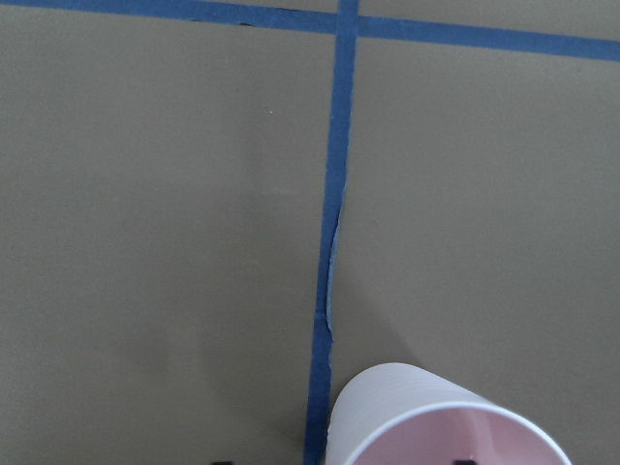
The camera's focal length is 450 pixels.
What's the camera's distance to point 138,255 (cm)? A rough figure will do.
21
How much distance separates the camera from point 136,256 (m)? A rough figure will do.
0.21
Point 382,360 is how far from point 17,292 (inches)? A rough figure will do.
7
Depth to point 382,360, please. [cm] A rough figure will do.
21
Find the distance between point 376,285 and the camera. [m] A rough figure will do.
0.21
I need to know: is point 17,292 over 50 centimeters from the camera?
No.
